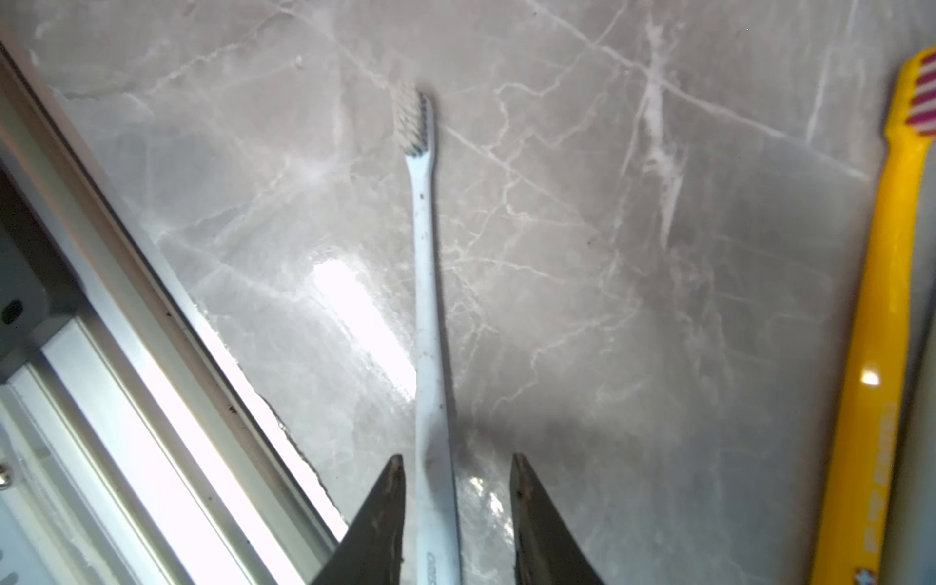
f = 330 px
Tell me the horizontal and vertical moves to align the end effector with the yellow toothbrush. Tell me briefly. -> Move 11.6cm right and 2.5cm down to align with the yellow toothbrush.
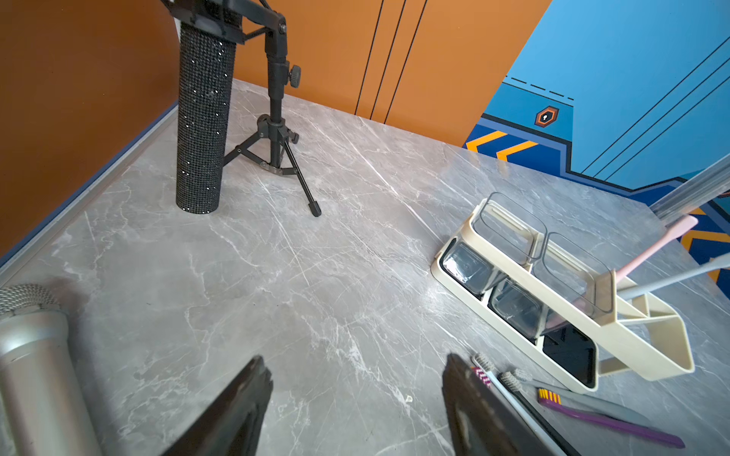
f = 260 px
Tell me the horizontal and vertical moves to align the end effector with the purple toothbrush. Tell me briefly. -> Move 33.1cm right and 25.0cm down to align with the purple toothbrush.
